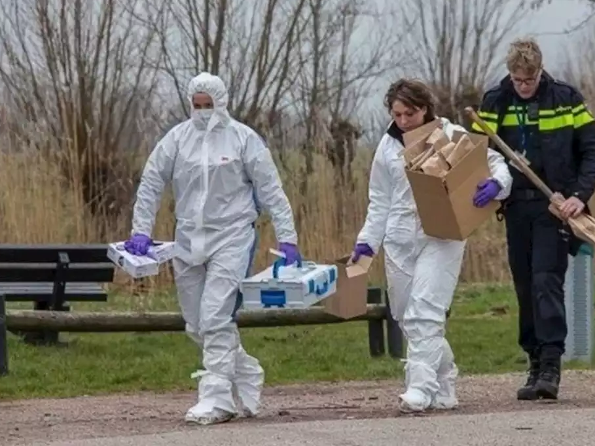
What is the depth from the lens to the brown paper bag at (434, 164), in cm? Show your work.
Edge pixels: (425, 173), (443, 157)
Actual size across the view ≈ 12.2 cm
Apparent size = √((443 - 425)² + (173 - 157)²) = 24 px
Focal length ≈ 3260 px
Depth = focal length × actual size / apparent size = 3260 × 12.2 / 24 = 1657.2 cm
